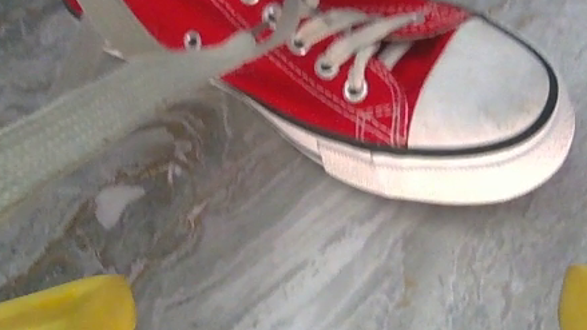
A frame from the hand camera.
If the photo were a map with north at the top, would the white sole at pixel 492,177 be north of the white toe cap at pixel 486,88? No.
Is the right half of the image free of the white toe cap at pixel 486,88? No.
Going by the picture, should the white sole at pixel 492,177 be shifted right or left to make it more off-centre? Right.
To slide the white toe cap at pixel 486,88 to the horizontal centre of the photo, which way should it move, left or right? Left.
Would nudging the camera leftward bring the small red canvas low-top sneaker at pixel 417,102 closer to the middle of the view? No.
